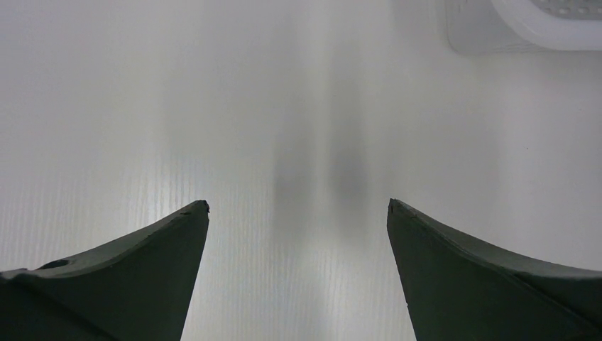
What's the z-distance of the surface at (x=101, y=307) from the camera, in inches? I'd estimate 2.8 inches.
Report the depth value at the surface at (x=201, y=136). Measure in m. Somewhere near 0.234 meters.
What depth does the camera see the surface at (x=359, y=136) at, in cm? Its depth is about 23.9 centimeters.
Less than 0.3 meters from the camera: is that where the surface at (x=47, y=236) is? Yes
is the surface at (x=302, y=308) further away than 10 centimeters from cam Yes
